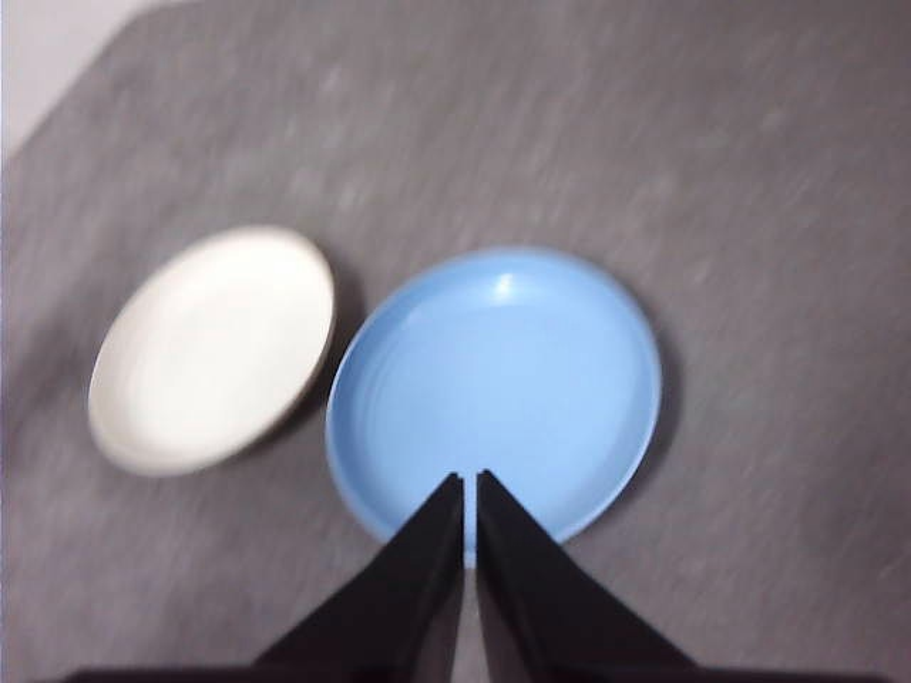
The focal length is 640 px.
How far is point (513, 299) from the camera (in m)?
0.424
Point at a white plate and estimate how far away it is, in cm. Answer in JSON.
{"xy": [214, 349], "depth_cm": 48.5}
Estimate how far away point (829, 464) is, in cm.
32.0
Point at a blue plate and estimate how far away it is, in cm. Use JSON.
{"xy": [510, 363], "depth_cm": 40.2}
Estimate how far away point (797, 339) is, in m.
0.358
